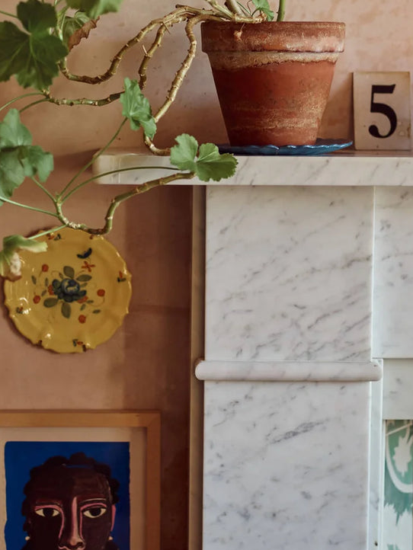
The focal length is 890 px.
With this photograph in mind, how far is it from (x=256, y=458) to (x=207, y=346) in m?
0.16

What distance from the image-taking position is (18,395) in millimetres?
1209

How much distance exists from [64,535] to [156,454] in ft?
0.53

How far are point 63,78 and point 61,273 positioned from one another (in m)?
0.26

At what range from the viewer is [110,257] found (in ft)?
3.86

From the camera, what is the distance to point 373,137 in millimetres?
1166

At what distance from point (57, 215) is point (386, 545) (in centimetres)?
67

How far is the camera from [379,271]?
1.11m

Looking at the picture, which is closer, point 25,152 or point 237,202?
point 25,152

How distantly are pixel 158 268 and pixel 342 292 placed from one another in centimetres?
25

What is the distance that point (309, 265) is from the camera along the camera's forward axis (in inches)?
43.2

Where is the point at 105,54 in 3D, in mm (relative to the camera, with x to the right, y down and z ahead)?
(-133, -290, 1154)

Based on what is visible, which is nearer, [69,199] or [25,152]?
[25,152]

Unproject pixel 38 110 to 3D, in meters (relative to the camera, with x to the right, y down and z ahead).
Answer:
(-0.22, -0.22, 1.16)

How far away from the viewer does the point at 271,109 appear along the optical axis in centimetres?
103

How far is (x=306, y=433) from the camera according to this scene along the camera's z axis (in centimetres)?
113

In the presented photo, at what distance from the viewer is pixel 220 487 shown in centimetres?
114

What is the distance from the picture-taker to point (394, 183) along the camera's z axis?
102 cm

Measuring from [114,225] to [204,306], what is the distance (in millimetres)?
170

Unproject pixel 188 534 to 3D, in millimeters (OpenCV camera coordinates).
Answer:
(-23, 339, 1204)

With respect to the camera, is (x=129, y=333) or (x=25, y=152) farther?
(x=129, y=333)
